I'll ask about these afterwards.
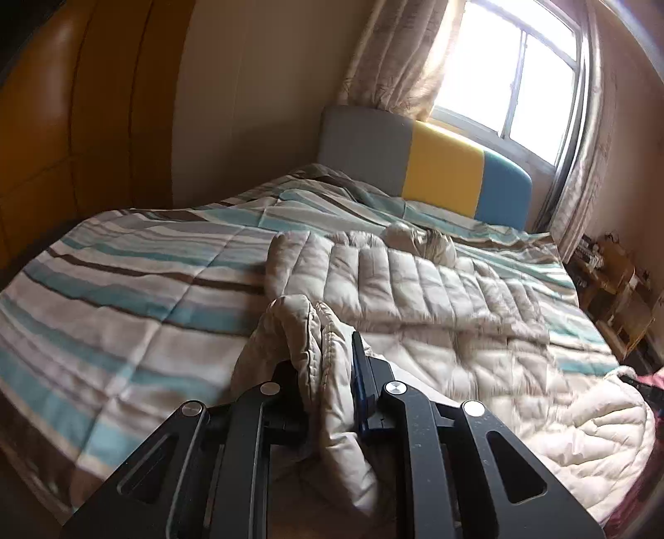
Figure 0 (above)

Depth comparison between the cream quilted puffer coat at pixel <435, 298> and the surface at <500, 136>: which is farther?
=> surface at <500, 136>
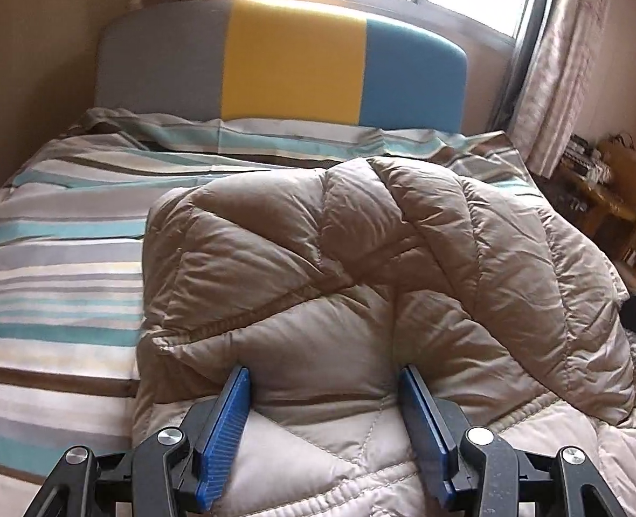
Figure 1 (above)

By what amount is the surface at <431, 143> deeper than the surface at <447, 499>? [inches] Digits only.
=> 32
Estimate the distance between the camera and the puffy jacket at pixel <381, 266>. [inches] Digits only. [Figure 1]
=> 5
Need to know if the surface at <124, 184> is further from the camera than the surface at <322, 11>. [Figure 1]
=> no
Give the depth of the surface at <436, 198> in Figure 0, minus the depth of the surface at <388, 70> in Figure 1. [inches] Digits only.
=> 7
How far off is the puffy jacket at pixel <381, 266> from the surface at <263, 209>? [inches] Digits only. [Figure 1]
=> 2
